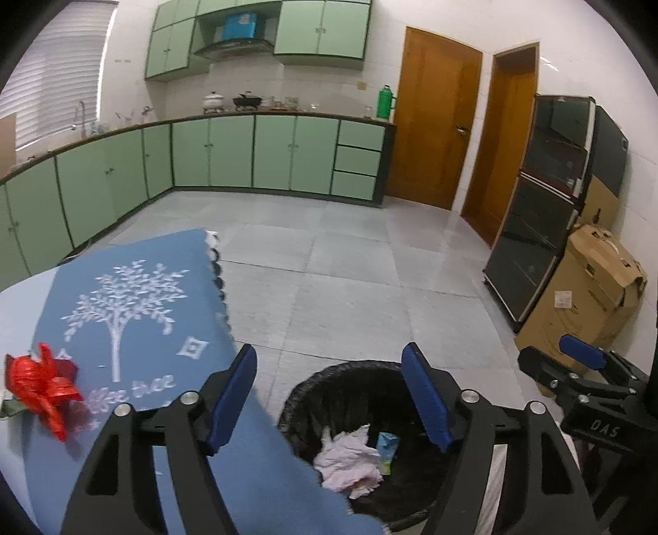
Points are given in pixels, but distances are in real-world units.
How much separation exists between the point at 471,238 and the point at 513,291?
1.06 meters

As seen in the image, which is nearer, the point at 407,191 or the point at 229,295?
the point at 229,295

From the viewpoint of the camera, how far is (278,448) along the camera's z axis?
160 mm

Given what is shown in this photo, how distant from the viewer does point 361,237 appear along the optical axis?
1.62 meters

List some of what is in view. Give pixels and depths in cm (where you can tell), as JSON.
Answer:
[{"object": "blue tablecloth", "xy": [136, 329], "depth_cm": 21.9}, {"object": "cardboard box", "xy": [592, 296]}, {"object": "dark glass cabinet", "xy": [535, 231]}, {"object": "crumpled white tissue", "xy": [346, 457], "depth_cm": 44.8}, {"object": "red ribbon bow", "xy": [41, 387]}, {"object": "black liner", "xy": [313, 383], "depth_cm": 43.3}]

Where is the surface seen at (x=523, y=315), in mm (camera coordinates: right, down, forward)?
(929, 167, 936)

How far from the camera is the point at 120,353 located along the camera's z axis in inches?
7.44

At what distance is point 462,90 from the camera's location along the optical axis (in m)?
1.80

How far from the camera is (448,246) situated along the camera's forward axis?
5.588 ft

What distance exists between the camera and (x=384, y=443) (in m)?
0.50

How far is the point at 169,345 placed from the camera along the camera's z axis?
0.702 ft

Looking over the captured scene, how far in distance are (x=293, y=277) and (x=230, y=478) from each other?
1.07 meters

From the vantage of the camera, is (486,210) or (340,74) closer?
(340,74)

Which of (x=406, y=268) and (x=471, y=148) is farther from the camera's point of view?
(x=471, y=148)

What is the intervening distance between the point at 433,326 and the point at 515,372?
452 millimetres

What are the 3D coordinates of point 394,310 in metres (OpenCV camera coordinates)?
(0.283, 0.133, 1.077)

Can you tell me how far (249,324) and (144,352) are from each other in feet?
2.41

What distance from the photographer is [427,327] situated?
1003 mm
